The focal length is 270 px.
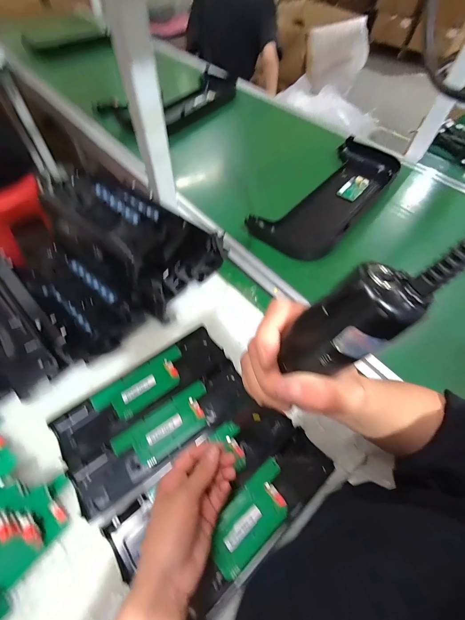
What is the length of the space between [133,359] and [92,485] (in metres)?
0.165

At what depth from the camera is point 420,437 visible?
258 mm

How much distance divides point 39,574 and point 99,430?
5.72 inches

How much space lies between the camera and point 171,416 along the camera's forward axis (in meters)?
0.371

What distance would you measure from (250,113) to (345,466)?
1236 millimetres

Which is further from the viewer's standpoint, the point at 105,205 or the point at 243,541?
the point at 105,205

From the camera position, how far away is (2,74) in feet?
3.929

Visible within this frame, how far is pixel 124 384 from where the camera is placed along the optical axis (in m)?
0.395

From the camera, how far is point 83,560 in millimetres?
294

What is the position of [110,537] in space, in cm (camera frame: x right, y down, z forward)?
(-13.6, 25.3, 29.9)

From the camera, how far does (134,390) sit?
0.390 m

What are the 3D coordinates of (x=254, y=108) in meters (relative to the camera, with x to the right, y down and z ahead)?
(0.089, -0.794, 1.059)

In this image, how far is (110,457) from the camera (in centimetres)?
34.2

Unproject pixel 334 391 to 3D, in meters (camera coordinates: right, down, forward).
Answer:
(0.057, 0.046, 0.151)

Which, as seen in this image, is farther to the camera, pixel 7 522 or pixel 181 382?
pixel 181 382

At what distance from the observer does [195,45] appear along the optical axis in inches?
59.40

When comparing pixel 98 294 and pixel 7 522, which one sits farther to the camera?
pixel 98 294

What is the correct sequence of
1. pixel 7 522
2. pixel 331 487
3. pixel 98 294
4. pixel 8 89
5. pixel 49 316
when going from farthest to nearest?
pixel 8 89
pixel 98 294
pixel 49 316
pixel 331 487
pixel 7 522

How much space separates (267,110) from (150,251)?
3.221 ft

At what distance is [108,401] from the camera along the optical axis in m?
0.380

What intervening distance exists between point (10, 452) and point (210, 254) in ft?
1.309

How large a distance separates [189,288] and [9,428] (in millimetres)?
332

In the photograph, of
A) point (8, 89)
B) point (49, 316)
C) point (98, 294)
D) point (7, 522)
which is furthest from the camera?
point (8, 89)
